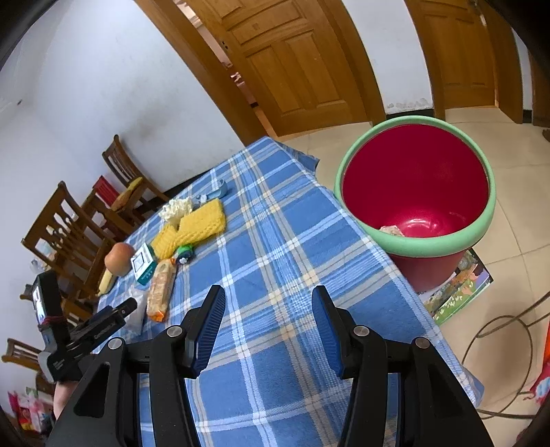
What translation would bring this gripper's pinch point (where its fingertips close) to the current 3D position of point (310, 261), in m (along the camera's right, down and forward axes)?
(0.038, -0.011, 0.074)

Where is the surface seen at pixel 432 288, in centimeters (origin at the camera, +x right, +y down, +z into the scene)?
(33.1, 10.9, 33.2)

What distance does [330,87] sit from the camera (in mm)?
1166

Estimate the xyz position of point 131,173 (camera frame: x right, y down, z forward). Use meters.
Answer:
(-1.296, -0.576, 1.619)

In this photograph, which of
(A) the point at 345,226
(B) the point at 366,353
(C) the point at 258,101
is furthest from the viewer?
(C) the point at 258,101

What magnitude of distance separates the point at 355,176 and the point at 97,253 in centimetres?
127.4

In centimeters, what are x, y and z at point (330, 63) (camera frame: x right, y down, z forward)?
(39.3, -111.4, 100.7)

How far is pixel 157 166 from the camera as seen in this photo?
1.687 m

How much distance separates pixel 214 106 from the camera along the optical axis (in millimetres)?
1197

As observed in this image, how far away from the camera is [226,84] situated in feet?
3.718

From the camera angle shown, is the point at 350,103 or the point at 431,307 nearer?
the point at 431,307

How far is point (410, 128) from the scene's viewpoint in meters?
0.267

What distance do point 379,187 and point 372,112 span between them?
1030 millimetres

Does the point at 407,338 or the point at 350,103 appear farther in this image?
the point at 350,103

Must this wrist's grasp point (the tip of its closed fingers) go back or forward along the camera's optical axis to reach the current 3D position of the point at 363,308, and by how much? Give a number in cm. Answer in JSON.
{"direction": "forward", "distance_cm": 2.3}

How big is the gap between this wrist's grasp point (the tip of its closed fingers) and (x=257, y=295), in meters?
0.084

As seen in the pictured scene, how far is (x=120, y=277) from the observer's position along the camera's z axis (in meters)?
0.390

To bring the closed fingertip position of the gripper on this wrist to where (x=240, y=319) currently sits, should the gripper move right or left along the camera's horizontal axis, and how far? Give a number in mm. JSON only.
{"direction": "left", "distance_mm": 31}

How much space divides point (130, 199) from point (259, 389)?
1.835 metres

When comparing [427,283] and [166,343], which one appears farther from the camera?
[427,283]

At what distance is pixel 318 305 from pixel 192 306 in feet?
0.625

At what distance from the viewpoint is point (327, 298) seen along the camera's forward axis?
102mm

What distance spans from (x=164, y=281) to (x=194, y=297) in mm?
59

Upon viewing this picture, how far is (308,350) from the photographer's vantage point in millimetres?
151

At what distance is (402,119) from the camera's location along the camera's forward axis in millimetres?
265

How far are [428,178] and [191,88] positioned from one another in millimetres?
1410

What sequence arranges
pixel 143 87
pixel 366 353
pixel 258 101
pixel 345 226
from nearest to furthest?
pixel 366 353
pixel 345 226
pixel 143 87
pixel 258 101
